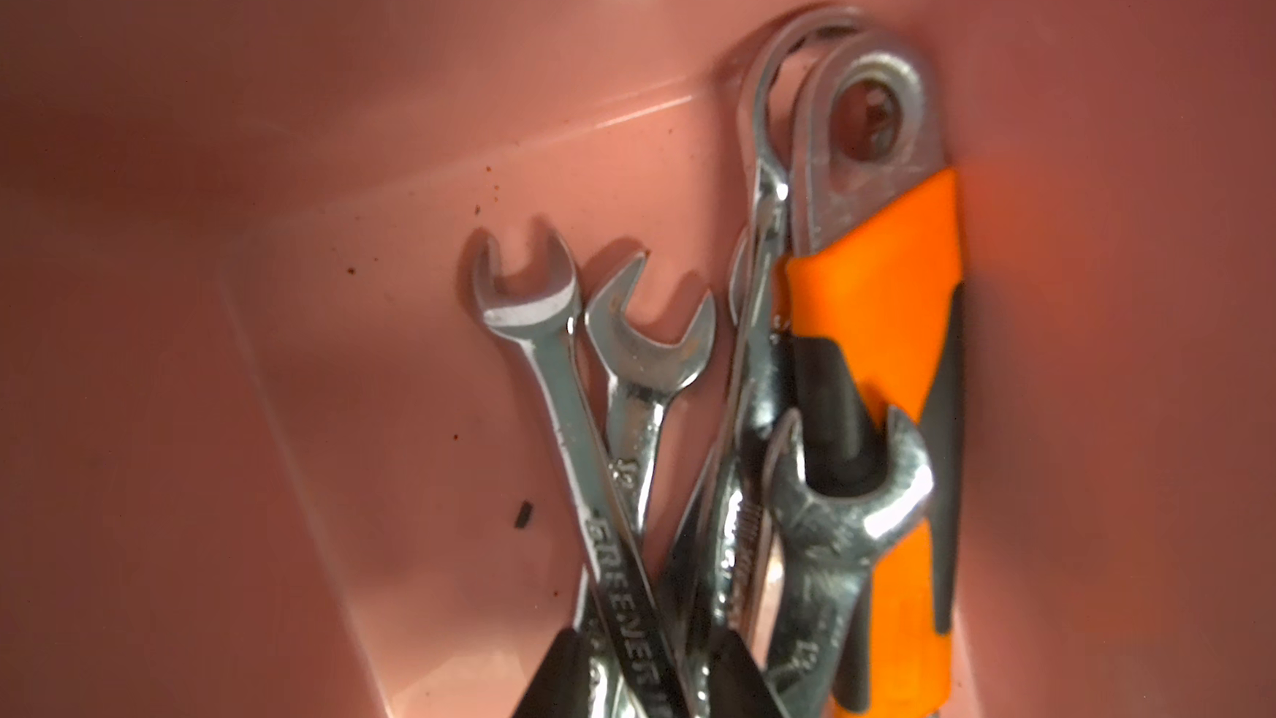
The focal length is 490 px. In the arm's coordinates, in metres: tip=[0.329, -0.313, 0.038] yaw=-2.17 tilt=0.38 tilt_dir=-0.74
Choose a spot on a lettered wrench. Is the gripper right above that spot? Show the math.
Lettered wrench: at (570, 415)
Going straight down, the gripper lands at: (641, 618)
Offset right in the image ≈ -0.013 m
Offset up in the image ≈ 0.037 m
Image right, in the arm's axes = (cos(yaw), sin(yaw)) = (cos(-2.17), sin(-2.17)) = (-0.564, -0.826)
Image up, in the arm's axes = (-sin(yaw), cos(yaw)) = (0.826, -0.564)
Move = offset right × image right + offset up × image up = -0.013 × (-0.564, -0.826) + 0.037 × (0.826, -0.564) = (0.038, -0.010) m
Target = tip + move = (0.329, -0.313) + (0.038, -0.010) = (0.367, -0.323) m
Distance to move = √(0.038² + (-0.010)²) = 0.039 m
Lined up (within 0.02 m)? 0.039 ≥ 0.02, so no
